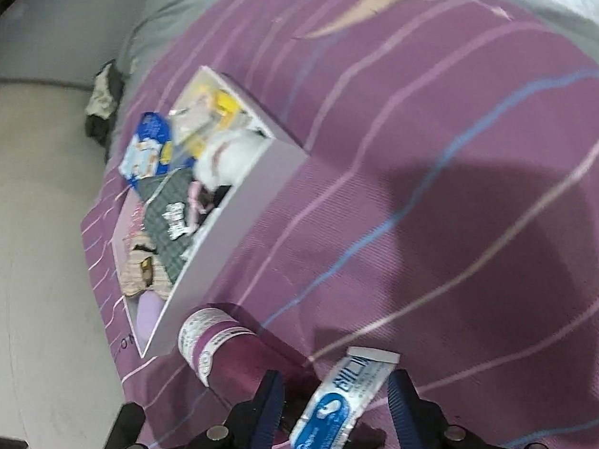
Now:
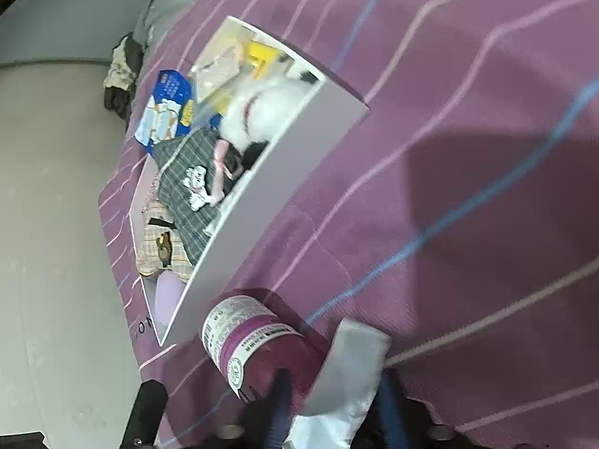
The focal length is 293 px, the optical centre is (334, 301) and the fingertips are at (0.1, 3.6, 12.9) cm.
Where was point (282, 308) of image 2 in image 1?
[246, 318]
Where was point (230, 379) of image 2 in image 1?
[201, 370]
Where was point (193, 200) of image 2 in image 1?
[172, 230]
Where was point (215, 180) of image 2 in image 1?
[190, 214]
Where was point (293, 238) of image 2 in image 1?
[252, 261]
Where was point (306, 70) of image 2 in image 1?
[259, 128]
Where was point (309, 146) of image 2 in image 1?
[262, 188]
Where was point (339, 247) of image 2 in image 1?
[287, 267]
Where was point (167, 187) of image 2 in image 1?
[151, 219]
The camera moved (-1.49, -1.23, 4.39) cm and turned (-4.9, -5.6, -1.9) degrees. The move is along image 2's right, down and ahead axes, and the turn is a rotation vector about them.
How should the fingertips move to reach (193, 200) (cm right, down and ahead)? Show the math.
Match in image 1: (172, 230)
Lens distortion: too large to triangulate
Depth ≈ 17.4 cm
Right of the camera ≈ -9.6 cm
Down from the camera ≈ -6.9 cm
From the fingertips = (right, down, depth) - fingertips = (-9.6, -6.9, 17.4) - (0.1, 3.6, 12.9) = (-9.7, -10.5, 4.5) cm
Between the fingers? no
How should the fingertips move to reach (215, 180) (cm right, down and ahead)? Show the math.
Match in image 1: (190, 214)
Lens distortion: too large to triangulate
Depth ≈ 16.5 cm
Right of the camera ≈ -7.6 cm
Down from the camera ≈ -7.7 cm
From the fingertips = (right, down, depth) - fingertips = (-7.6, -7.7, 16.5) - (0.1, 3.6, 12.9) = (-7.7, -11.3, 3.6) cm
Between the fingers? no
